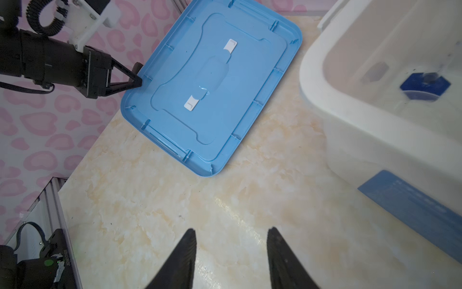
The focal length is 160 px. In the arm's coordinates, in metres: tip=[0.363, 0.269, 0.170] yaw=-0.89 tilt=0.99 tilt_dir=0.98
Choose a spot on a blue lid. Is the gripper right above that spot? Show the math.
Blue lid: at (212, 95)
Going straight down, the gripper lands at: (274, 233)
Offset right in the picture ≈ -0.086 m
Offset up in the picture ≈ 0.226 m
Picture right, in the arm's axes = (cos(yaw), sin(yaw)) = (cos(-0.89), sin(-0.89)) = (0.629, -0.777)
Picture up, in the arm's axes = (-sin(yaw), cos(yaw)) = (0.777, 0.629)
Move = offset right * picture right + offset up * picture up = -0.086 * (0.629, -0.777) + 0.226 * (0.777, 0.629) = (0.122, 0.209) m
Target = tip + move = (0.363, 0.269) + (0.122, 0.209) = (0.485, 0.478) m
Length of the move = sqrt(0.122^2 + 0.209^2) = 0.242 m
Lined up (within 0.02 m)? 0.242 >= 0.02, so no
